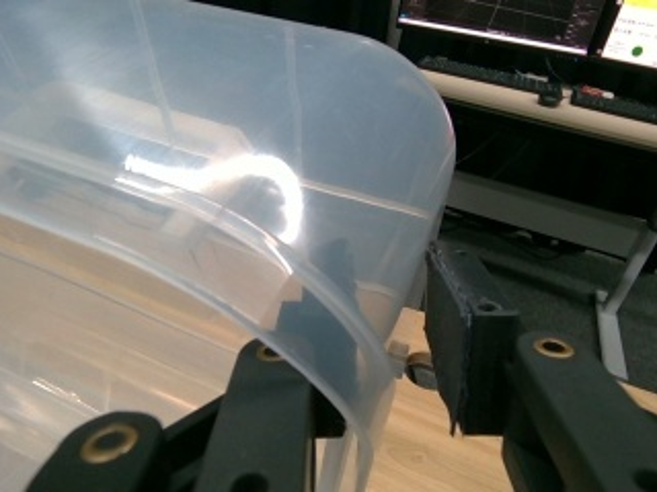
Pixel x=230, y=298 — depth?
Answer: about 2.7 inches
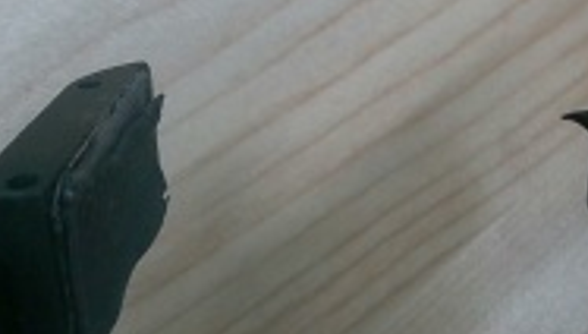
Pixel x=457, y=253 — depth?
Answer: about 4.8 inches
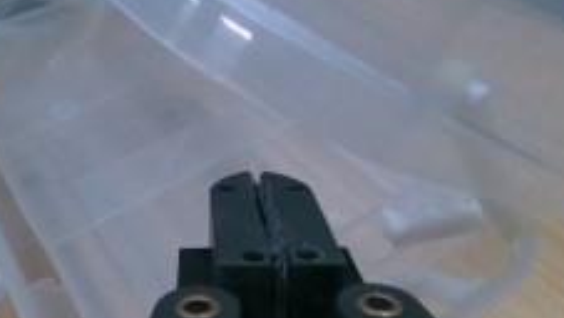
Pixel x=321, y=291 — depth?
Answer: about 3.2 inches
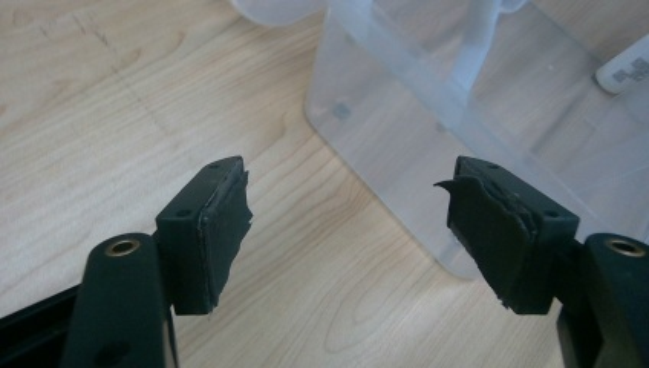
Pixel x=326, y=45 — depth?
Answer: about 7.0 inches
